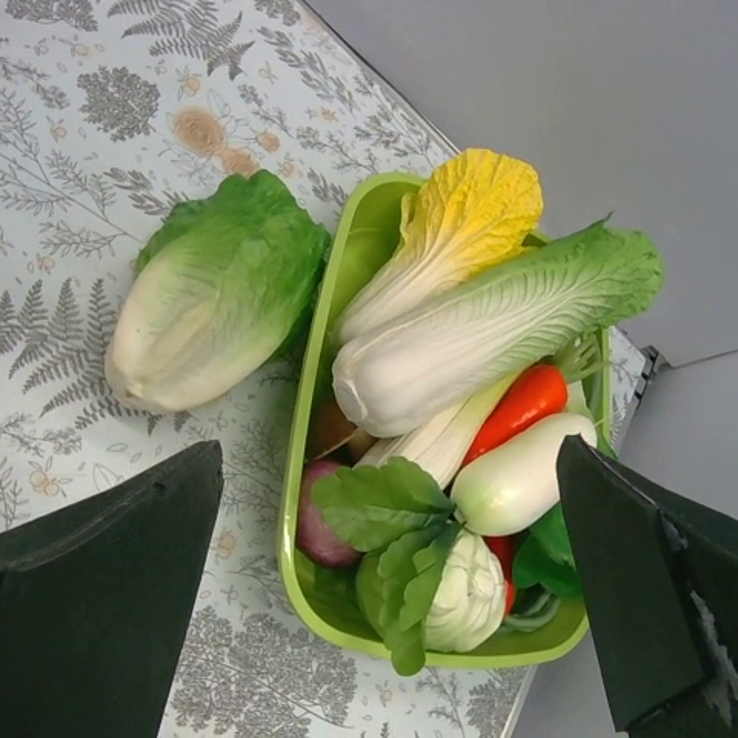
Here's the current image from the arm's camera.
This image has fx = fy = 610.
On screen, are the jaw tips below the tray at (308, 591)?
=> No
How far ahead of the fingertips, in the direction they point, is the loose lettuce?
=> 191 mm
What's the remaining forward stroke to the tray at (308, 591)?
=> 61 mm
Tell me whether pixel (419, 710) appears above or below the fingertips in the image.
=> Below
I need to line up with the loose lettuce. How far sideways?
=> Left 107 mm
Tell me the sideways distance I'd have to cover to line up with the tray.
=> Left 55 mm
